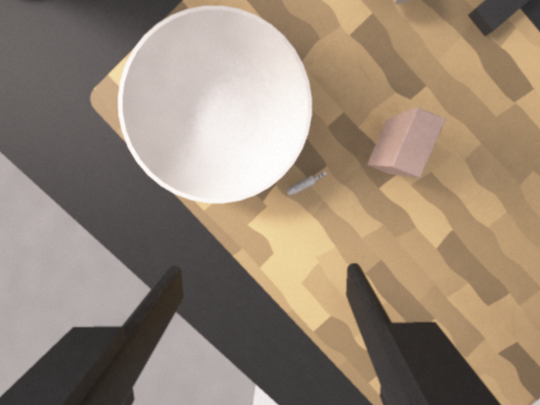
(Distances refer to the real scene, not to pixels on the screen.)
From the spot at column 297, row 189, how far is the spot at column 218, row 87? 12.4 centimeters.
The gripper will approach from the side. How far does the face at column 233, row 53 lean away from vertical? 43 deg.
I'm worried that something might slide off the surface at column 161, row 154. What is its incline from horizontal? 60 deg.
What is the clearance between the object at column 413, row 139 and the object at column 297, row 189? 4.1 centimeters.
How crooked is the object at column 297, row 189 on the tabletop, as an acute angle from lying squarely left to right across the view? 28 deg.
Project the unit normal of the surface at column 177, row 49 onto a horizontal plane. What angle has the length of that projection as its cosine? 30 deg.
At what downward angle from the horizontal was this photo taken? 80 deg.
